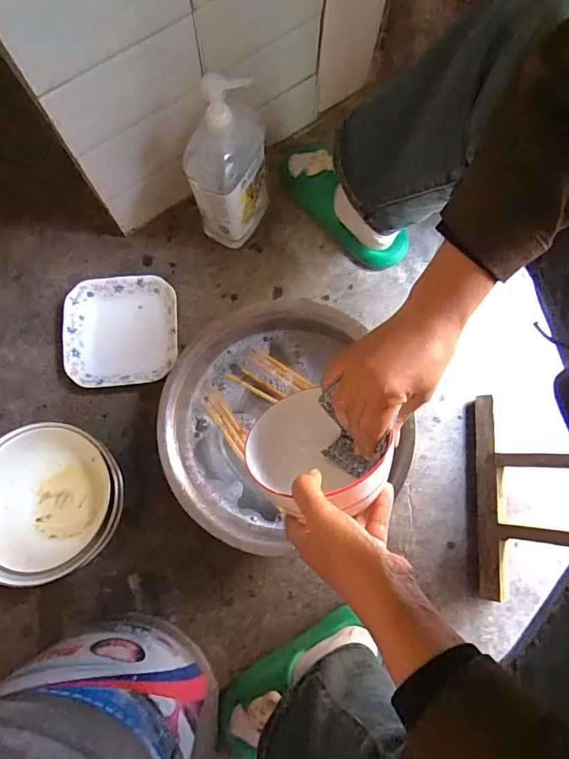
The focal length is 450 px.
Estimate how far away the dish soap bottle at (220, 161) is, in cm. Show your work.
Edges: (219, 74), (230, 248)
Physical size ~ 25.2 cm
Size in the image = sqrt((230 - 219)**2 + (248 - 74)**2) = 174 px
Distance = focal length * physical size / size in the image = 450 * 25.2 / 174 = 65.2 cm
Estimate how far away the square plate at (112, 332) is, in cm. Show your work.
Edges: (61, 331), (178, 331)
Physical size ~ 18.8 cm
Size in the image = 178 - 61 = 117 px
Distance = focal length * physical size / size in the image = 450 * 18.8 / 117 = 72.3 cm
